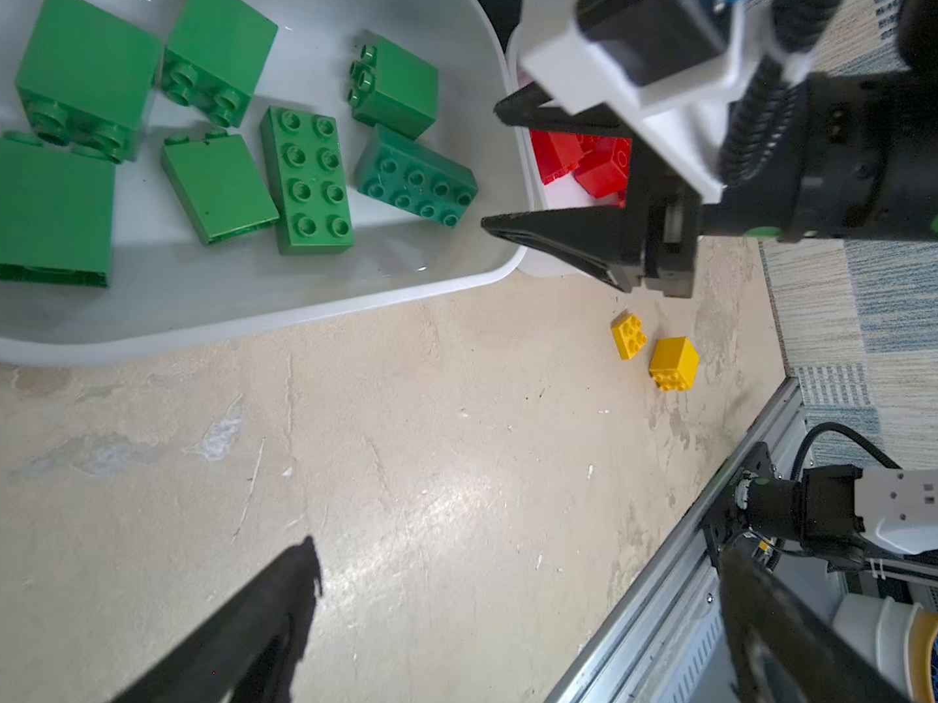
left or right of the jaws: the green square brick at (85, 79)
Left, that's it.
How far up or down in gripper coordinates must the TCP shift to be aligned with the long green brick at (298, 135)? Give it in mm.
It's 68 millimeters up in the gripper's frame.
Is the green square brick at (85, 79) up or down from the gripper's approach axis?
Move up.
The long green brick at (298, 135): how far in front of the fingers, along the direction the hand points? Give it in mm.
Looks like 174 millimeters.
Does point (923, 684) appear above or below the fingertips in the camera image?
Point (923, 684) appears below the fingertips in the camera image.
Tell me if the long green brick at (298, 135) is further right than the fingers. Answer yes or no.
No.
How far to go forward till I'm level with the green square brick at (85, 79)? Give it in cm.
The green square brick at (85, 79): 11.7 centimeters.
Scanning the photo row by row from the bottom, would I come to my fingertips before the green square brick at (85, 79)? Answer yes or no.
Yes.
